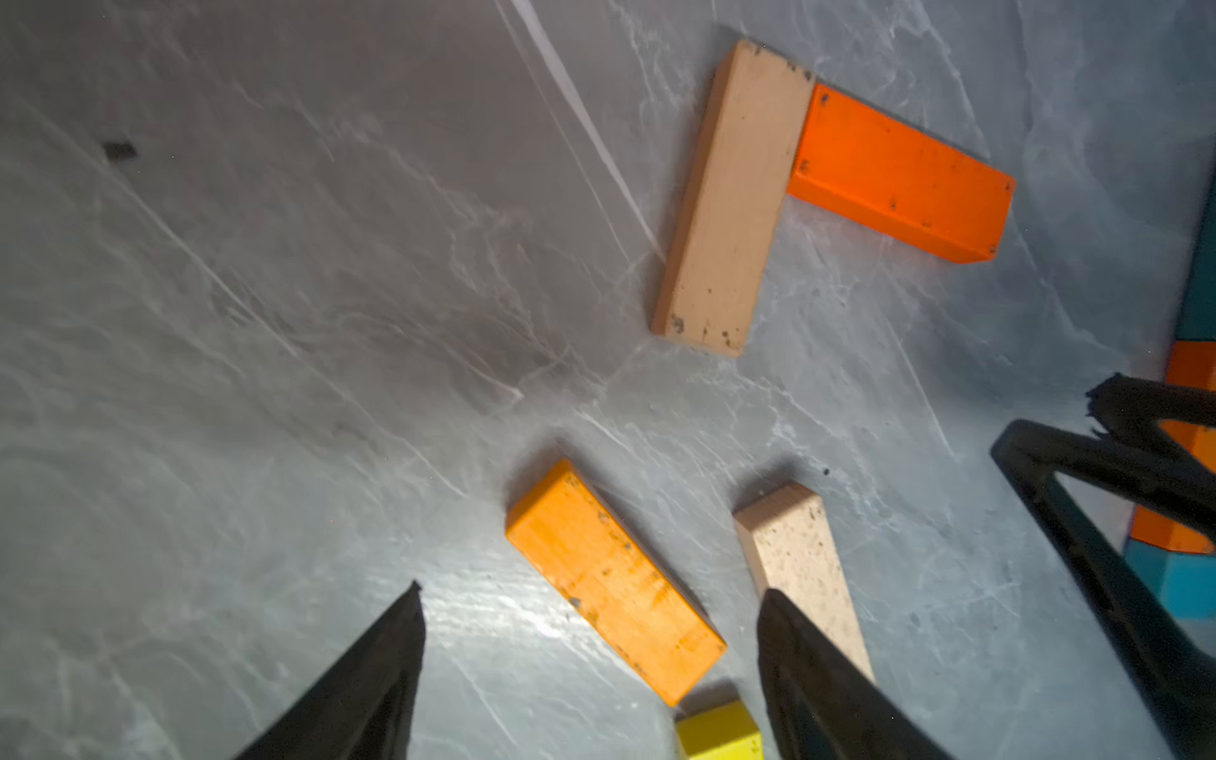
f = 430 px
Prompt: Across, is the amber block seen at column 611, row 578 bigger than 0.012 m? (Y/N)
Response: Y

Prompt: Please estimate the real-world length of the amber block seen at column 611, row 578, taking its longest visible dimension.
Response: 0.09 m

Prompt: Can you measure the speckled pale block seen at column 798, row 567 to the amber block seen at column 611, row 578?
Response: 0.07 m

